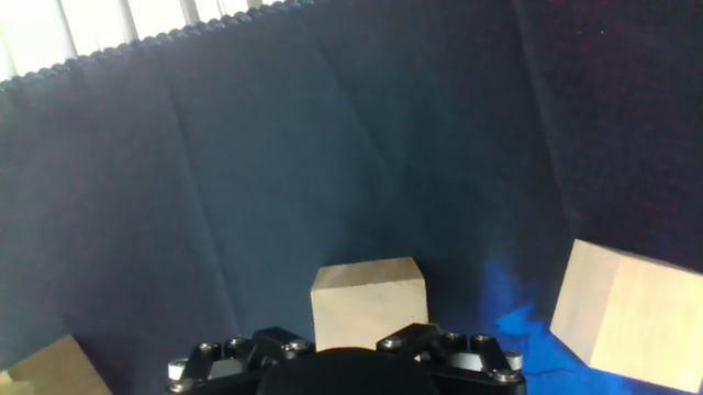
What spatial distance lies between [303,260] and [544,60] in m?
0.190

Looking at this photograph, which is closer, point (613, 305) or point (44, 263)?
point (613, 305)

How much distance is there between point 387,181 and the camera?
0.306 m

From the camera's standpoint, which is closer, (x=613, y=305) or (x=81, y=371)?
(x=613, y=305)

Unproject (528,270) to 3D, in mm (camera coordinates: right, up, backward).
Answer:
(107, -48, -306)

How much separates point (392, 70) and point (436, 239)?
10.7cm

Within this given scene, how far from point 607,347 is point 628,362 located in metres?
0.013

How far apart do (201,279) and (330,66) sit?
154 mm

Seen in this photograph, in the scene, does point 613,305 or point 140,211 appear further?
point 140,211

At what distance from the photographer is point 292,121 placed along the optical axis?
305 millimetres

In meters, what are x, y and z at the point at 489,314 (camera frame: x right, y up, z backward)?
(0.083, -0.075, -0.308)

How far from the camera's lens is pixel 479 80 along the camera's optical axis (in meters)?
0.302

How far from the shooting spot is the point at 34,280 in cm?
31.2

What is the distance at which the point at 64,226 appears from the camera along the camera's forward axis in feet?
1.019

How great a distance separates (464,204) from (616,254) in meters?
0.087

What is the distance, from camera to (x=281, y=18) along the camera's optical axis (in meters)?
0.303

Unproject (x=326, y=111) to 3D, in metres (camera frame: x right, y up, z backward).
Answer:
(-0.017, 0.050, -0.305)

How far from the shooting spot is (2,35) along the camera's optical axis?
12.08 inches

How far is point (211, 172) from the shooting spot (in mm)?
308

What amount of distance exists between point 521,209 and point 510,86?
7.5 centimetres

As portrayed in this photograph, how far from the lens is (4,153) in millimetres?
309
